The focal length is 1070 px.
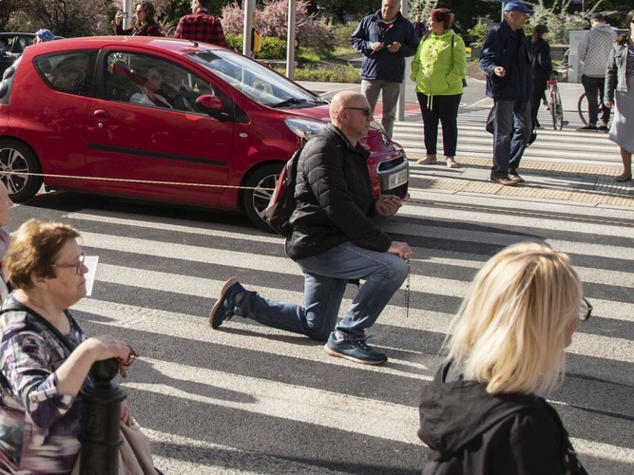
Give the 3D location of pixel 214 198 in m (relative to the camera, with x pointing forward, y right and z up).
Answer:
(9.87, -0.95, 0.36)

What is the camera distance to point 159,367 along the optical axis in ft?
20.5

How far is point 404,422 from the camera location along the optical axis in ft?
18.0

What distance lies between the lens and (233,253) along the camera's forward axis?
9.05 meters

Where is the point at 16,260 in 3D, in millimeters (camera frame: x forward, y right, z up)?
(3421, -960, -74)

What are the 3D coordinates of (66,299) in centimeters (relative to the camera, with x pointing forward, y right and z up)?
(341, -80, -20)

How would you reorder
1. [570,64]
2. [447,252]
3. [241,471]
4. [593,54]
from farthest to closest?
[570,64] > [593,54] > [447,252] > [241,471]

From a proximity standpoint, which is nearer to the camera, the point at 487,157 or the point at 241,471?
the point at 241,471

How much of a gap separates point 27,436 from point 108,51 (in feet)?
24.6

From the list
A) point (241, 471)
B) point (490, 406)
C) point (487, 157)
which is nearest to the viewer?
point (490, 406)

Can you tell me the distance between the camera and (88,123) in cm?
1003

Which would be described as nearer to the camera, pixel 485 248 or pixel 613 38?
pixel 485 248

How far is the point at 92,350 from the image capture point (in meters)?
3.03

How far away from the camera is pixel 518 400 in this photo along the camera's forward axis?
2588 mm

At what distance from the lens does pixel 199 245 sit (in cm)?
931

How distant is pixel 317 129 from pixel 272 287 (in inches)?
81.5

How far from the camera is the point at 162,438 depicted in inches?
206

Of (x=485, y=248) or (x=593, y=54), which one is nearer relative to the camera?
(x=485, y=248)

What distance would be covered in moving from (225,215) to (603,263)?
12.2 ft

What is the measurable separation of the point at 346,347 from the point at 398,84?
7399 millimetres

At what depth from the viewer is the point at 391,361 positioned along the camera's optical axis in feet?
21.2

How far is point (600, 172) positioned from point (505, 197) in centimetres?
238

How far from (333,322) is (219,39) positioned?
861cm
